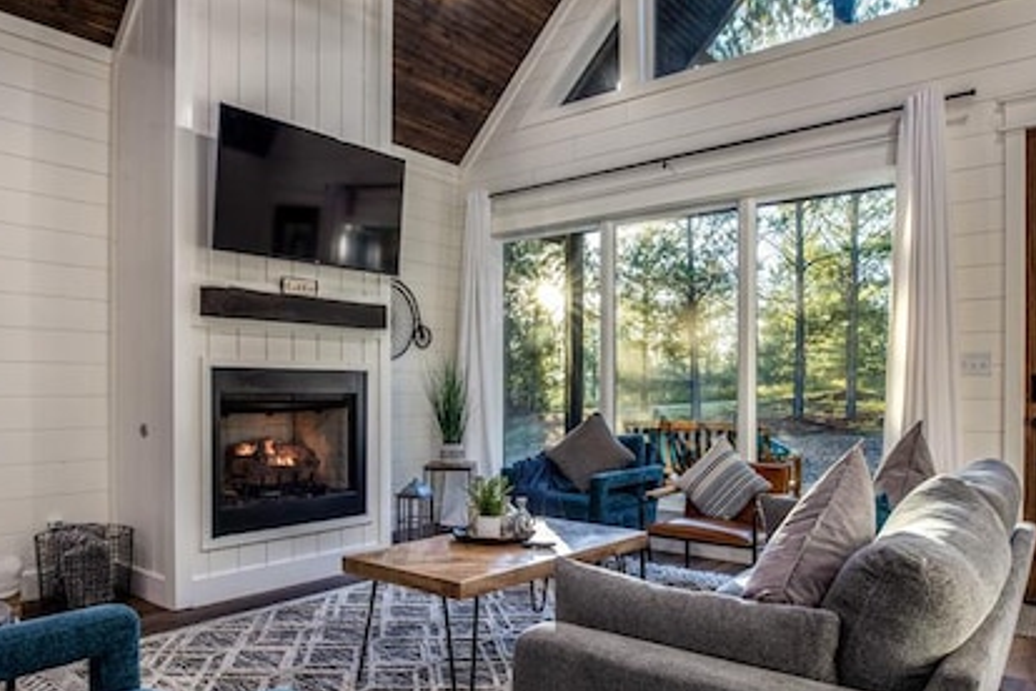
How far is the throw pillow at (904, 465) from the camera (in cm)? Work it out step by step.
Opposite edges: (921, 421), (888, 510)
True size ≈ 37.5 cm
Size in pixels = sqrt((921 - 888)^2 + (510 - 421)^2) = 95 px
Focal length ≈ 780 px
Depth = focal length * true size / size in pixels = 780 * 37.5 / 95 = 307.9 cm
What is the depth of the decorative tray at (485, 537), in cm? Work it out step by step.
Opposite edges: (450, 532), (533, 532)
True size ≈ 34.6 cm
Size in pixels = 533 - 450 = 83 px
Depth = focal length * true size / size in pixels = 780 * 34.6 / 83 = 325.2 cm
